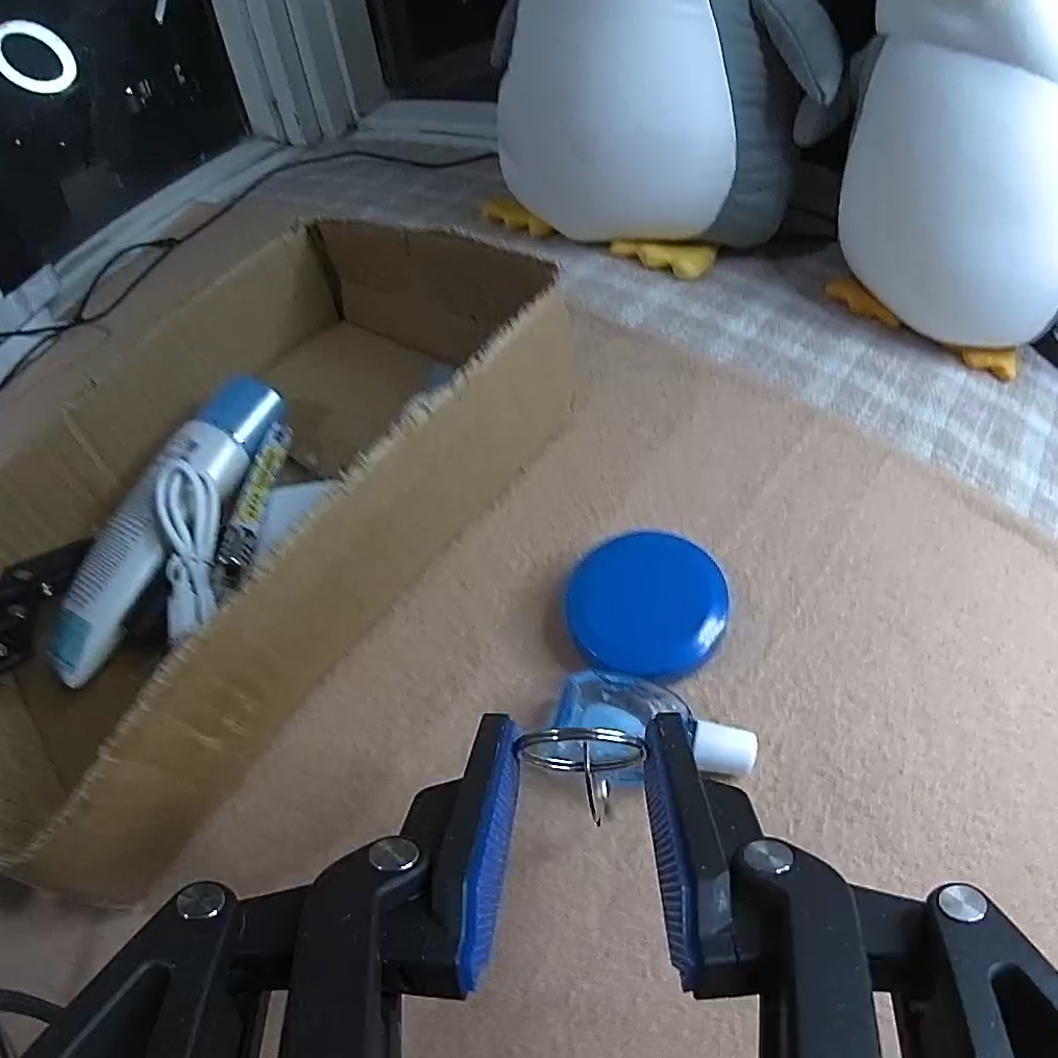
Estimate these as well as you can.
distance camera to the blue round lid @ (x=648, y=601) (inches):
7.5
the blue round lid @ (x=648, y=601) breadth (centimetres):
4.9
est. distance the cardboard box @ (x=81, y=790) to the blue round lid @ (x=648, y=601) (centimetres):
16.5
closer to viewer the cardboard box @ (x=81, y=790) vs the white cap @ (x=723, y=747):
cardboard box
